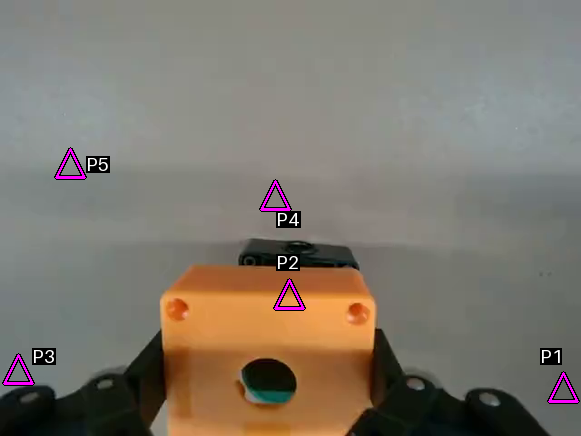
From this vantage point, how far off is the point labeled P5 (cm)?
22.8cm
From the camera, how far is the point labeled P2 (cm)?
12.3cm
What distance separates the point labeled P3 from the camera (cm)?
25.9cm
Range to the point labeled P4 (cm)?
22.9cm
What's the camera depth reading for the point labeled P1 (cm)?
25.2cm
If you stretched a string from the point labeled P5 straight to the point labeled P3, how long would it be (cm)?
16.1cm
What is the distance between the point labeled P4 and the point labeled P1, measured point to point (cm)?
24.8cm
